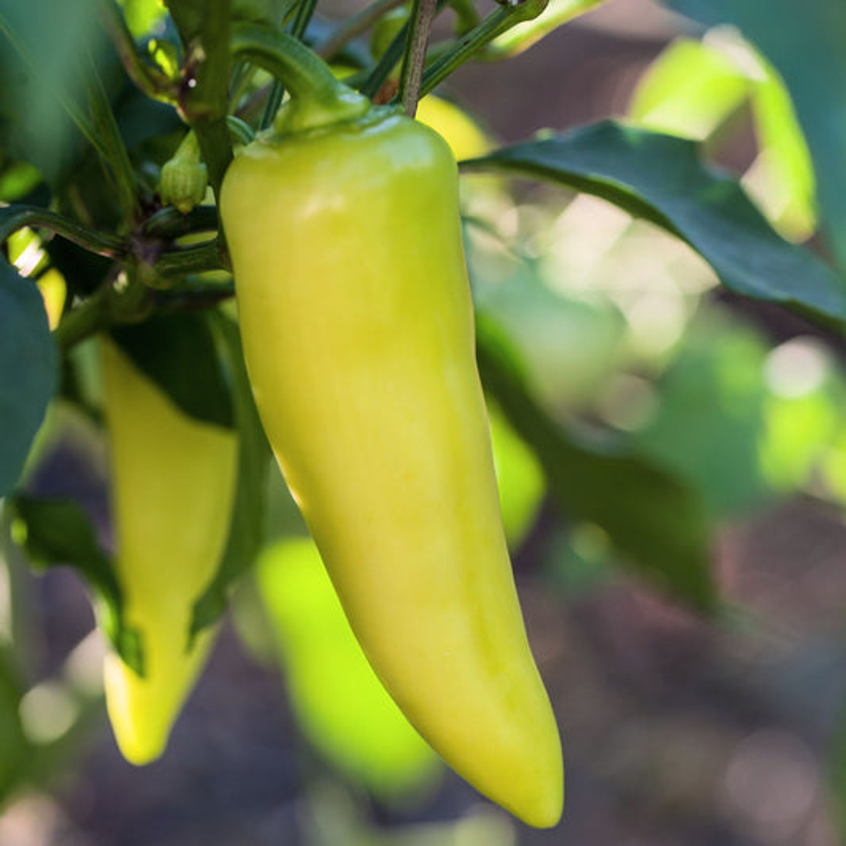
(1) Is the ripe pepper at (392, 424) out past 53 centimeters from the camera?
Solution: no
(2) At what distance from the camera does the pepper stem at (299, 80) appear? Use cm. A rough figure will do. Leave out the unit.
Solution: 28
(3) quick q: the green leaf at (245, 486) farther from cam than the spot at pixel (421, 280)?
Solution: yes
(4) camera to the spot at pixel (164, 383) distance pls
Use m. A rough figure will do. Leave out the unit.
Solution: 0.37
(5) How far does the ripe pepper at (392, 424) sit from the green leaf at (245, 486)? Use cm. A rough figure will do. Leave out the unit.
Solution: 10
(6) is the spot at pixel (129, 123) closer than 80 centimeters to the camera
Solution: yes
